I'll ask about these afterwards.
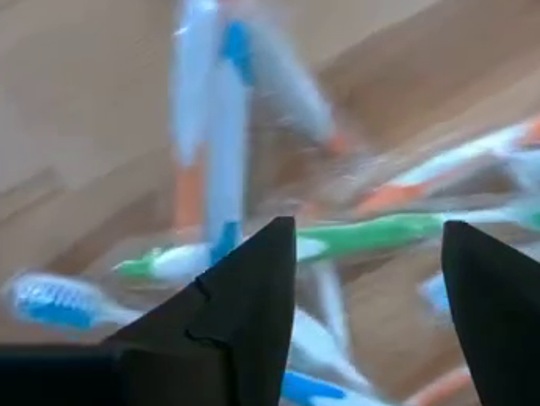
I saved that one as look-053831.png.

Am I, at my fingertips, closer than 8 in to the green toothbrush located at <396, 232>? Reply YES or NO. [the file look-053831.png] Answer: YES
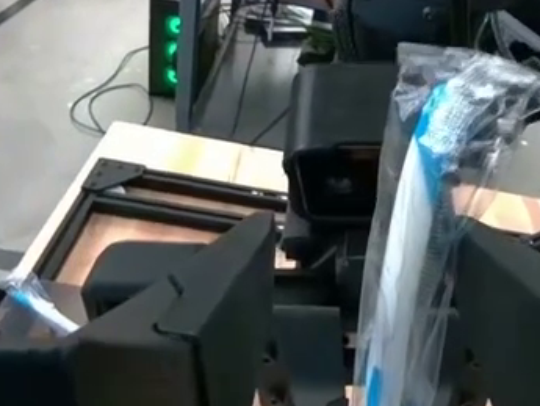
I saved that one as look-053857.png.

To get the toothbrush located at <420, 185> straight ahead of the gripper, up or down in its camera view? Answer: up
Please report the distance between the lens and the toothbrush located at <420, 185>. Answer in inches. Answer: about 3.7 in
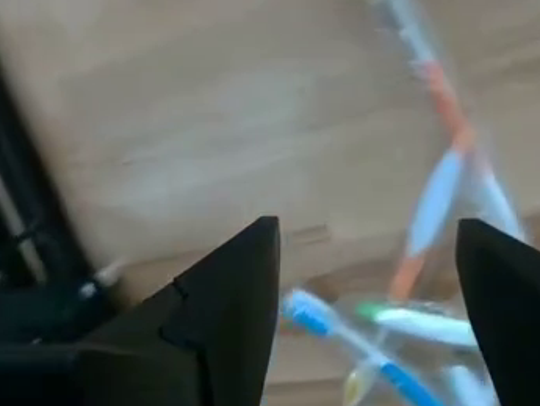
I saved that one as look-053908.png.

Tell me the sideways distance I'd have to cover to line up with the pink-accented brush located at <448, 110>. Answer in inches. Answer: right 2.0 in
